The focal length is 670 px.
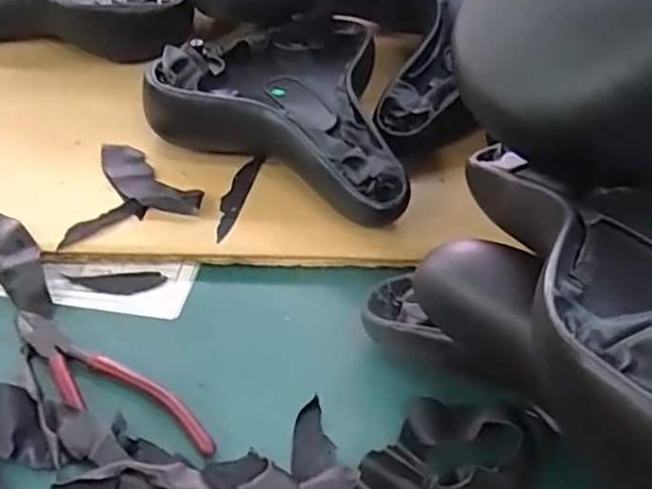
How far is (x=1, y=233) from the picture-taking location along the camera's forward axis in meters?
0.475

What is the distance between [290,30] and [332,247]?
22.7cm

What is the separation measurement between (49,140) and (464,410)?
1.319ft

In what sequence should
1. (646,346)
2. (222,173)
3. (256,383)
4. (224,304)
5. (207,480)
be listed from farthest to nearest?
(222,173), (224,304), (256,383), (207,480), (646,346)

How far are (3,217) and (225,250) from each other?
6.39 inches

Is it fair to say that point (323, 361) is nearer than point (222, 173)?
Yes

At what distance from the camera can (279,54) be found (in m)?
0.582

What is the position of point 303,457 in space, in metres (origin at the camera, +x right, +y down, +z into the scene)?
(-0.013, 0.119, 0.372)

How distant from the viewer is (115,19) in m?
0.607

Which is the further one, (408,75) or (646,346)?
(408,75)

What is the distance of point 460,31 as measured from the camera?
33.4 centimetres

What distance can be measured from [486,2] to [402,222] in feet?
0.604

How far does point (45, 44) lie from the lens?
0.669m

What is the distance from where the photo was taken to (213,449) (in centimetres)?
37.1

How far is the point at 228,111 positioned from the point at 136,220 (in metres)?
0.104

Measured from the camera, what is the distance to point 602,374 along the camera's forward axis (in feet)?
0.667

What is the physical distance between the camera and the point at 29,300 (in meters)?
0.450

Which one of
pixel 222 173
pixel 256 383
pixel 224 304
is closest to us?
pixel 256 383

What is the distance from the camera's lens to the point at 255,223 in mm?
486

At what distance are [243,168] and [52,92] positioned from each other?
0.688 ft

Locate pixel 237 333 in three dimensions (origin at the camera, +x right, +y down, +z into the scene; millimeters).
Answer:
(-57, 58, 434)

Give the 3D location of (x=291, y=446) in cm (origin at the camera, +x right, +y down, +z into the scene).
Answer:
(-1.9, 11.4, 37.6)

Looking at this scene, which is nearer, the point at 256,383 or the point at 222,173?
the point at 256,383
